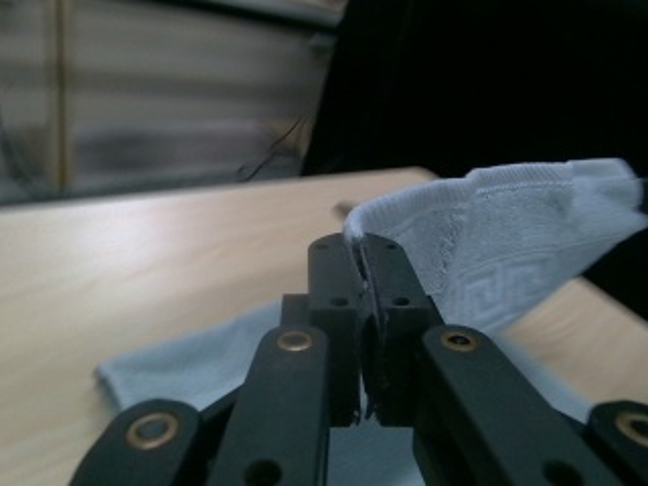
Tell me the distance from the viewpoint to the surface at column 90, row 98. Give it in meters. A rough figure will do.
1.3
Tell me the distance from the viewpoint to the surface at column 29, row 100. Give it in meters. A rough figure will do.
1.2
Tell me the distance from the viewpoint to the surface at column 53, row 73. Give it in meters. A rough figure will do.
1.2
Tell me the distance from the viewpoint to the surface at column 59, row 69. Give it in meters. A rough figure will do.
1.2
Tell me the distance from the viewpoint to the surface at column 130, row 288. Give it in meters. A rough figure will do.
0.3
